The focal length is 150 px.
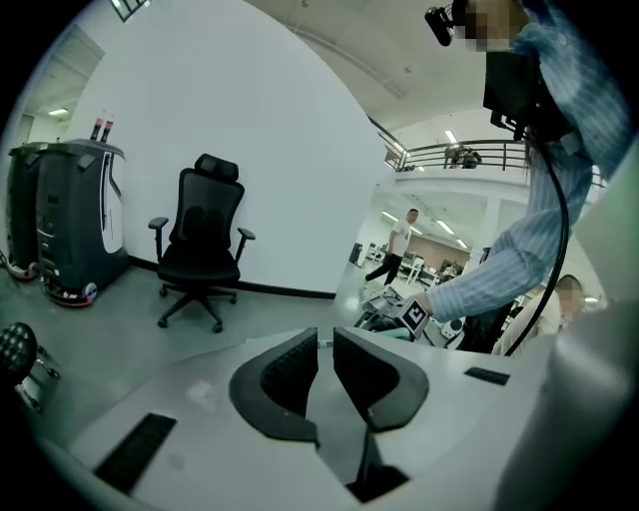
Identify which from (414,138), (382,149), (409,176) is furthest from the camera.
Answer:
(414,138)

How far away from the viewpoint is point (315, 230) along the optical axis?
159.4cm

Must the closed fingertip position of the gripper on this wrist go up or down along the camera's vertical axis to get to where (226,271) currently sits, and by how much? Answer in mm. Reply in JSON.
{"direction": "down", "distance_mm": 51}

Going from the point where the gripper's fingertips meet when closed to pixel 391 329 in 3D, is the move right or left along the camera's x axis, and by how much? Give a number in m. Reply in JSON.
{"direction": "right", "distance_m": 0.122}

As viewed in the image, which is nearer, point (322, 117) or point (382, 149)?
point (322, 117)

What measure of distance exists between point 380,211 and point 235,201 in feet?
15.483

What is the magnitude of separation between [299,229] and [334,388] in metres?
1.400

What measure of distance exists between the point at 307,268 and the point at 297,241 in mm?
361

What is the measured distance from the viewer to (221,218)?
1076 millimetres

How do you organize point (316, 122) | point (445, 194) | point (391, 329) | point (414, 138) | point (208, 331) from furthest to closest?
point (414, 138) > point (445, 194) > point (316, 122) > point (208, 331) > point (391, 329)

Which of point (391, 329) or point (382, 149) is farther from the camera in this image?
point (382, 149)

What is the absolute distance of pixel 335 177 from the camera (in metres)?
1.473

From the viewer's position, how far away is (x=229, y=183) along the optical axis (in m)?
1.055

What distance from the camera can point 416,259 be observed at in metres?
4.725

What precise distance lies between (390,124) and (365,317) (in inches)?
231.22

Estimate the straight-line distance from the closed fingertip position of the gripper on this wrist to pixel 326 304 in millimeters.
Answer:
1871

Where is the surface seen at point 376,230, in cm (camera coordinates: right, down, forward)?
(189.2, -90.7, 501.7)

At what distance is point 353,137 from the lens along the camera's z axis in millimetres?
1371

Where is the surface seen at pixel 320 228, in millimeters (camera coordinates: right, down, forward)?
(-15, -305, 1614)

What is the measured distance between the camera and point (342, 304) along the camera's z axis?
6.723 feet

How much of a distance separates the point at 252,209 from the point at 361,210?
1.226m

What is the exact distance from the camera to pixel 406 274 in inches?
195.69

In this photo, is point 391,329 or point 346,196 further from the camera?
point 346,196

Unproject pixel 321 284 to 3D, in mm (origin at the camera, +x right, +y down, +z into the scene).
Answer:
(-5, 369, 1897)

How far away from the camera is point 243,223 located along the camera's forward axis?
1.273 meters

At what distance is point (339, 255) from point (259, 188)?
1.174 metres

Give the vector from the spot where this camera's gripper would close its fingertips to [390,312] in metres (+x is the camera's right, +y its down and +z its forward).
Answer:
(0.128, 0.060, 0.165)
